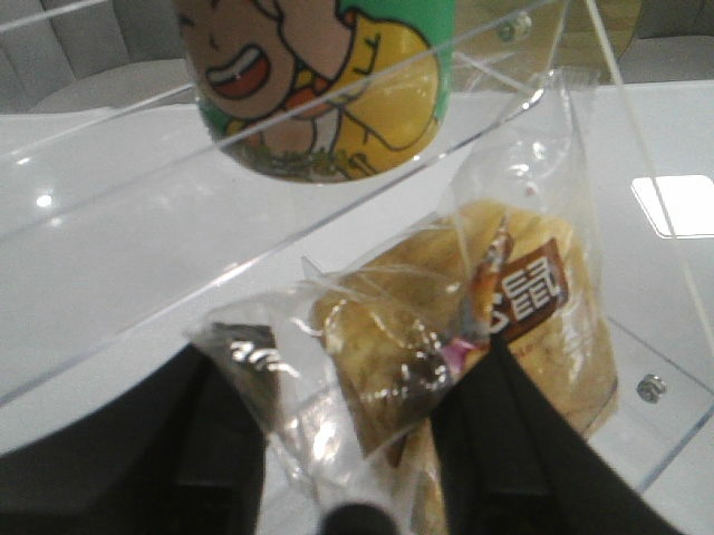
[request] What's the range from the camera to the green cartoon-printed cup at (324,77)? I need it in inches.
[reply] 4.3 in.
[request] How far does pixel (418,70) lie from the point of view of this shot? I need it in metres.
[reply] 0.116 m.
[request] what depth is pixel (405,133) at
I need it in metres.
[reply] 0.125 m.
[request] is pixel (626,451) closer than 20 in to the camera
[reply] Yes.
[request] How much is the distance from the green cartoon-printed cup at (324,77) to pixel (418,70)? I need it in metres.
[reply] 0.021 m.
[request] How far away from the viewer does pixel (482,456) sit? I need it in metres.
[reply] 0.079 m.
